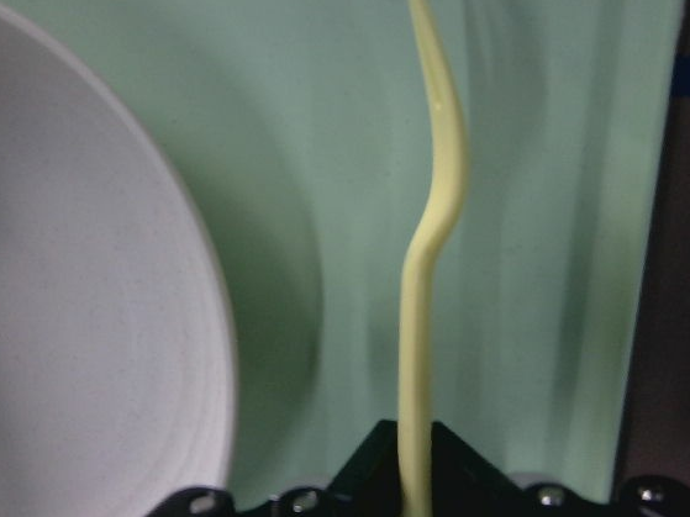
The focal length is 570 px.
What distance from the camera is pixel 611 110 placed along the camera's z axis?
0.437ft

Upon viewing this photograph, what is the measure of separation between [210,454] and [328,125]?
0.097m

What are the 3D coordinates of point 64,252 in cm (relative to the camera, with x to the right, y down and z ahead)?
(-8.3, -0.2, 17.2)

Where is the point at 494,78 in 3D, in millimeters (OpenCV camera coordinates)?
(37, -44, 138)

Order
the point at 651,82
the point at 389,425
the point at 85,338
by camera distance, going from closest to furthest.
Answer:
the point at 651,82 → the point at 389,425 → the point at 85,338

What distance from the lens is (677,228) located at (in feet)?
0.445

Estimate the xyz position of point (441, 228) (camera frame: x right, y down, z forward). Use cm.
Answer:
(2.4, -0.7, 14.3)

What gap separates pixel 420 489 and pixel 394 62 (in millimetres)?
103

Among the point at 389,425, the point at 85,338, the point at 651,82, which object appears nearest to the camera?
the point at 651,82

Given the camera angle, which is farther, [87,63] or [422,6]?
[87,63]

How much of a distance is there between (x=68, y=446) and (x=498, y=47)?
6.78 inches

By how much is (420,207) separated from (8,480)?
16.1 cm

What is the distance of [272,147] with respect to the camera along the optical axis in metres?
0.154

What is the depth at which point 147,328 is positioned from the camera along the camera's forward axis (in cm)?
17.0

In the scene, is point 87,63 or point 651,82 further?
point 87,63

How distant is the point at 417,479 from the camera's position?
130 millimetres

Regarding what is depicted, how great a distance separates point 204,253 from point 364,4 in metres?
0.076

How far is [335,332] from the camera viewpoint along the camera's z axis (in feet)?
0.524

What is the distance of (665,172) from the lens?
134 millimetres

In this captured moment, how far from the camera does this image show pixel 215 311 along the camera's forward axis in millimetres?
157

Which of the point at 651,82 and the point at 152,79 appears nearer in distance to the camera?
the point at 651,82

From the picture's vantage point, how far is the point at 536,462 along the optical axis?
0.153 meters

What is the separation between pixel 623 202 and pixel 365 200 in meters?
0.064
